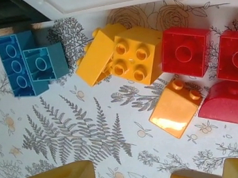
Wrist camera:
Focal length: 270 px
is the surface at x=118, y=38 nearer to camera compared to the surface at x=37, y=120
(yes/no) Yes.
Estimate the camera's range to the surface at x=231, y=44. Roughly 17.1 centimeters.
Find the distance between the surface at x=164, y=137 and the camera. Roughly 25.5 centimeters.
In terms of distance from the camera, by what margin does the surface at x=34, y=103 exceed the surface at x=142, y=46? Roughly 13.7 centimeters.
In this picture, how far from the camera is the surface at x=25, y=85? Roughly 28.4 centimeters.
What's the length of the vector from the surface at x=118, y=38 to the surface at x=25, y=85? Roughly 13.3 centimeters.
